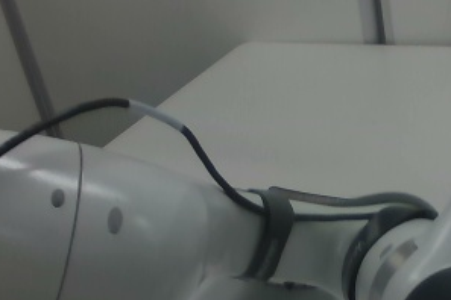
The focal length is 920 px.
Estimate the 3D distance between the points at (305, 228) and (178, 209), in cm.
16.1
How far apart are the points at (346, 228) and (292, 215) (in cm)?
4.6
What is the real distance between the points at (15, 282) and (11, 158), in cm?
6.6
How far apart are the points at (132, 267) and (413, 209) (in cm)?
25.0
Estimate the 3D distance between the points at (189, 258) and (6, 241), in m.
0.102
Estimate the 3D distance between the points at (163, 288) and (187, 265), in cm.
2.1
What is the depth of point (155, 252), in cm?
50.6
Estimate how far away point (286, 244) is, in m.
0.659
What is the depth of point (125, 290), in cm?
50.4
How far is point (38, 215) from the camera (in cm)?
48.3
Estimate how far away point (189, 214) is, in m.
0.528
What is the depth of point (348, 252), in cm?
67.1
